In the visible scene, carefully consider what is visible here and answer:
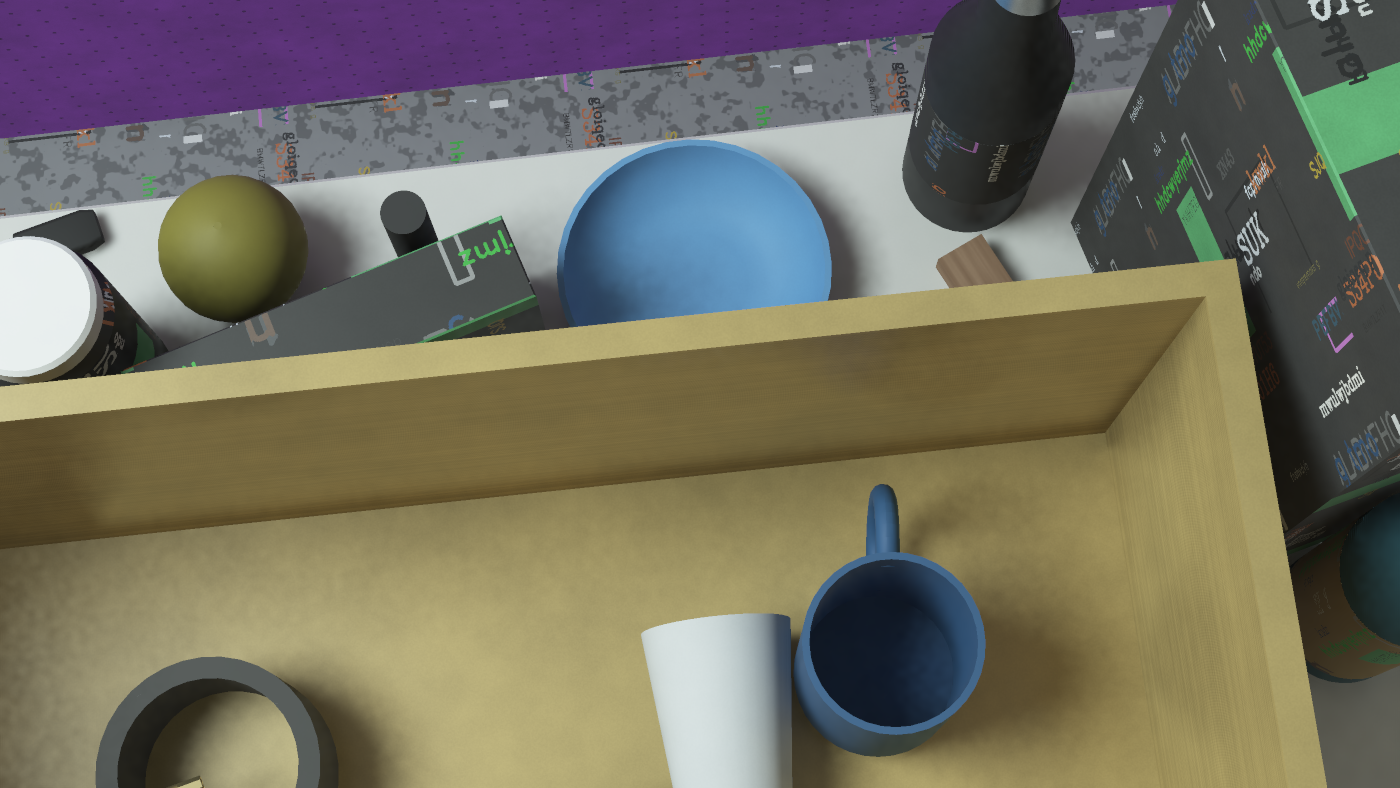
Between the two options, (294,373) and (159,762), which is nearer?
(294,373)

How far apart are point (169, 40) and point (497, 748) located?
83.6 cm

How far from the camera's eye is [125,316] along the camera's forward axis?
94.4 centimetres

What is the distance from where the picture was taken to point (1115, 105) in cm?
106.5

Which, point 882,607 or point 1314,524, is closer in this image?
point 1314,524

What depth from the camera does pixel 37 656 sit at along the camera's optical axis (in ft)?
3.285

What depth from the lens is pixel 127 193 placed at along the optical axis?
1778 millimetres

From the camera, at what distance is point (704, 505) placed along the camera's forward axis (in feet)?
3.334

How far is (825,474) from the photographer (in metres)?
1.019

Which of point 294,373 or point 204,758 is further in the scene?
point 204,758

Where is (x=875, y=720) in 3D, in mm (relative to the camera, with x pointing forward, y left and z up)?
(988, -77, -144)

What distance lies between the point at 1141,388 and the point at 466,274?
287 millimetres

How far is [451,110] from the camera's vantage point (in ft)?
5.883

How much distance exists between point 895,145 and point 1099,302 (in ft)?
0.878

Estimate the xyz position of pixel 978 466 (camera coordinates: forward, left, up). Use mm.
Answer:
(1020, -126, -33)

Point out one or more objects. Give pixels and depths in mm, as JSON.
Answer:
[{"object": "mug", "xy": [887, 645], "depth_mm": 996}]

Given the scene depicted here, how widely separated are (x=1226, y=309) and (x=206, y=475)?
16.17 inches

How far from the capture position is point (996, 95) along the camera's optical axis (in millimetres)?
902
